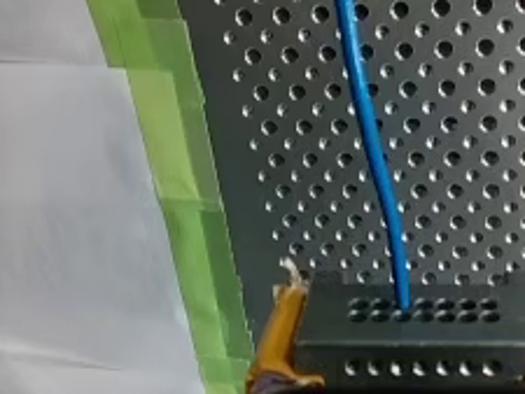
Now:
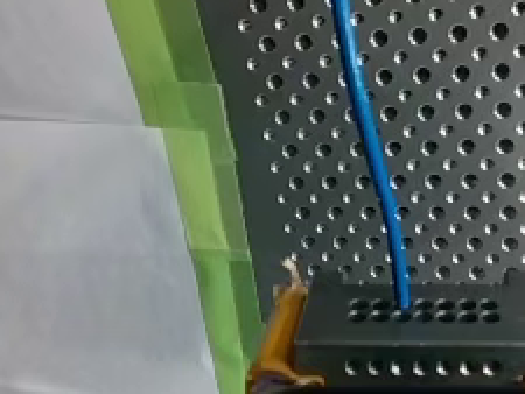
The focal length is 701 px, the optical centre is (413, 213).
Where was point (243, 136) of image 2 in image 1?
[212, 77]
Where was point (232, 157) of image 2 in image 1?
[200, 101]
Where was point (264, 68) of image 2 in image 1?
[232, 3]
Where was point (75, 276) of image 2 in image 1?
[41, 229]
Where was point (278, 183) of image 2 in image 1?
[250, 128]
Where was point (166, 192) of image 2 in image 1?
[133, 138]
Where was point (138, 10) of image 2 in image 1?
out of view
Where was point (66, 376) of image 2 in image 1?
[37, 334]
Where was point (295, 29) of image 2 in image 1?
out of view
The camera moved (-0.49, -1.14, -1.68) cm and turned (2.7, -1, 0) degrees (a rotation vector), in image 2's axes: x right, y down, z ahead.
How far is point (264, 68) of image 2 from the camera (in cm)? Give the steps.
Match in image 1: (232, 3)
Lens distortion: small
With the camera's turn undone = (232, 3) rotated by (-2.7, 1, 0) degrees = (247, 39)
Disparity in y = 39 − 68 = -29 px
Pixels from centre = 39 − 213 = -174 px
Depth = (focal length × move down − pixels from centre × move ahead) ÷ disparity = (701 × (-1.14) − (-174) × (-1.68)) ÷ (-29) = (-799.14 − 292.32) ÷ (-29) = -1091.46 ÷ (-29) = 37.6 cm
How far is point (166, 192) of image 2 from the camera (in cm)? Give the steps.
Match in image 1: (133, 138)
Lens distortion: small
With the camera's turn undone = (133, 138) rotated by (-2.7, 1, 0) degrees = (148, 172)
Disparity in y = 172 − 192 = -20 px
Pixels from centre = 172 − 213 = -41 px
Depth = (focal length × move down − pixels from centre × move ahead) ÷ disparity = (701 × (-1.14) − (-41) × (-1.68)) ÷ (-20) = (-799.14 − 68.88) ÷ (-20) = -868.02 ÷ (-20) = 43.4 cm
